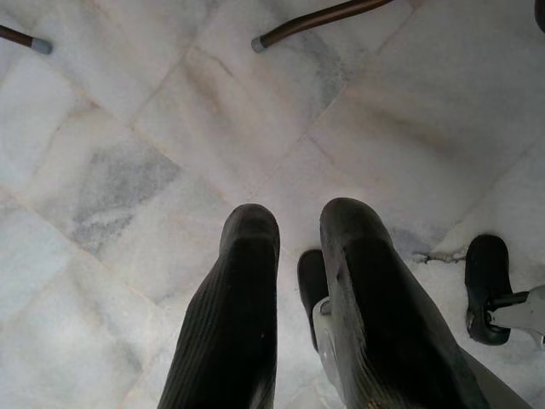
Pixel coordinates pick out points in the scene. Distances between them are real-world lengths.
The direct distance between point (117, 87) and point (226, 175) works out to 28 cm.
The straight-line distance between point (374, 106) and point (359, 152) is 9 cm.
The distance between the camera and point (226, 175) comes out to 66 cm.
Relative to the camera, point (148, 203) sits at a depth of 67 cm.
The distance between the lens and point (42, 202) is 69 cm.
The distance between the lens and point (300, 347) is 66 cm.
